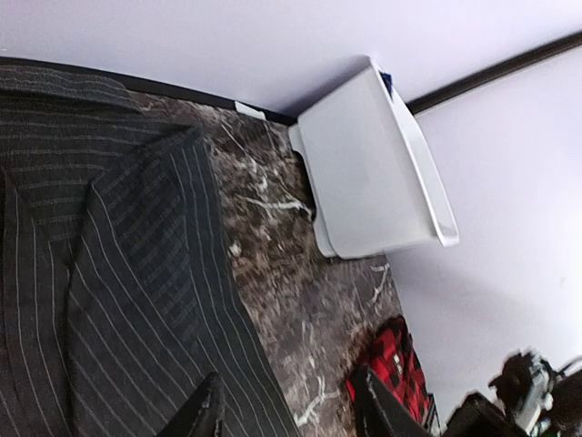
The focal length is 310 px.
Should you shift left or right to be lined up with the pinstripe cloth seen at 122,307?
Left.

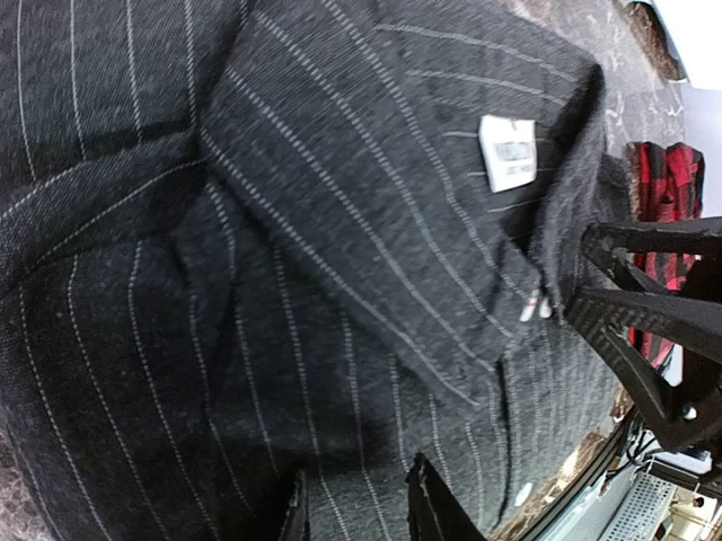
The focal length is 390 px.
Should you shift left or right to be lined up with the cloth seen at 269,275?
Left.

